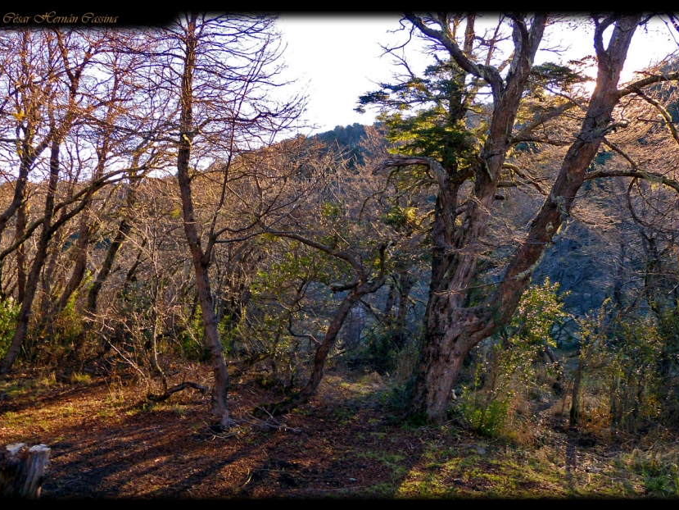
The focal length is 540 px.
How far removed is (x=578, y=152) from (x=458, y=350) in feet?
11.4

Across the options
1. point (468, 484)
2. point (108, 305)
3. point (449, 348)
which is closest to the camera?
point (468, 484)

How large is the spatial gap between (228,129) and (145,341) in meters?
4.10

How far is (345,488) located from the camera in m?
5.81

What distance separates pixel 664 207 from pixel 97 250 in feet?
38.4

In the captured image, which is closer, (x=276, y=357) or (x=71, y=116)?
(x=71, y=116)

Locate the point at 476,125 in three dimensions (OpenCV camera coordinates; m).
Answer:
(3.07, -2.90, 11.97)

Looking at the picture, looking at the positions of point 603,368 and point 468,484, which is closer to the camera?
point 468,484

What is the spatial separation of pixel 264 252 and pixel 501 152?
4.77 m

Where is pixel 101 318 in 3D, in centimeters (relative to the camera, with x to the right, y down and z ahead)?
(-382, 102, 868)

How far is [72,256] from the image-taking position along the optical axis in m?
10.7

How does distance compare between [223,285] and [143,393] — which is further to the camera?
[223,285]

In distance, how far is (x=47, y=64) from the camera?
24.3 ft

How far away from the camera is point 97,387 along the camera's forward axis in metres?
9.46

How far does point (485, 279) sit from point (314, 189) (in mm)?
7140

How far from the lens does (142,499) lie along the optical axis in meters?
5.09

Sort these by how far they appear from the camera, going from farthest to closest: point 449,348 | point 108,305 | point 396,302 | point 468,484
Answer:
point 396,302
point 108,305
point 449,348
point 468,484

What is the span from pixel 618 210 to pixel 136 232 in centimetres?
1109

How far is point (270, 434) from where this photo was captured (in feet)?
24.4

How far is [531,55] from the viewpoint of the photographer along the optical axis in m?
8.26

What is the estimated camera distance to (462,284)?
860cm

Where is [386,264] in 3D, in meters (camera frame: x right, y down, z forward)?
(0.73, 0.15, 8.37)

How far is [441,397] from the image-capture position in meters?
8.53
